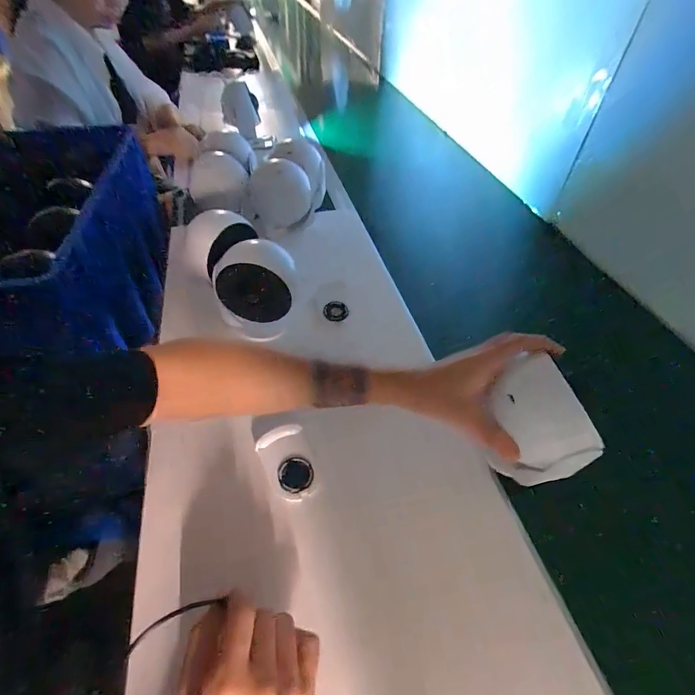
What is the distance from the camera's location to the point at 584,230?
96.1cm

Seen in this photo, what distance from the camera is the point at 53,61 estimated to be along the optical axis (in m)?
0.751

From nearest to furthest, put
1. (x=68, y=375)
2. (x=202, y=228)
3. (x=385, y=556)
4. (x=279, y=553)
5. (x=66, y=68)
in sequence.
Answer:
(x=68, y=375), (x=279, y=553), (x=385, y=556), (x=202, y=228), (x=66, y=68)

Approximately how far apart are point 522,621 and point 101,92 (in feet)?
3.595

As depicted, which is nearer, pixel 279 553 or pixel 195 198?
pixel 279 553

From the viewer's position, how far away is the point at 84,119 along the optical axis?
85.8 centimetres

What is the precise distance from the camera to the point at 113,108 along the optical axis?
0.794 m

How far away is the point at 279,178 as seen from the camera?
2.418 ft

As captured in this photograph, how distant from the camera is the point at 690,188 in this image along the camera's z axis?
0.836 metres

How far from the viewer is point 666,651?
610mm

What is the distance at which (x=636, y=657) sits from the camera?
0.625m

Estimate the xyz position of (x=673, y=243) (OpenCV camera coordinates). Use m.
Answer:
(0.736, -0.235, 0.891)

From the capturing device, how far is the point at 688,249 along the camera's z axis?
2.867ft

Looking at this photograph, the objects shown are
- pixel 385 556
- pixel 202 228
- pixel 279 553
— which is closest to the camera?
pixel 279 553

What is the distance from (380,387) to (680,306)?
91.4 cm

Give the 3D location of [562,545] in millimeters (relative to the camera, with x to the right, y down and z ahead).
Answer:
(379, 348, 695)

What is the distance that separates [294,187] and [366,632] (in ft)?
2.355

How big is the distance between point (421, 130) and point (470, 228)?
315 mm

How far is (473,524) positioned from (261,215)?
665 mm

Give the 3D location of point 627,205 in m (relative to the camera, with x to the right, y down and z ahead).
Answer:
(0.638, -0.323, 0.899)

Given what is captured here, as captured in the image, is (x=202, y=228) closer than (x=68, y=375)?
No

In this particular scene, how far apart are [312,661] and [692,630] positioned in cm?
63.4

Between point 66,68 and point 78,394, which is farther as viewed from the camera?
point 66,68
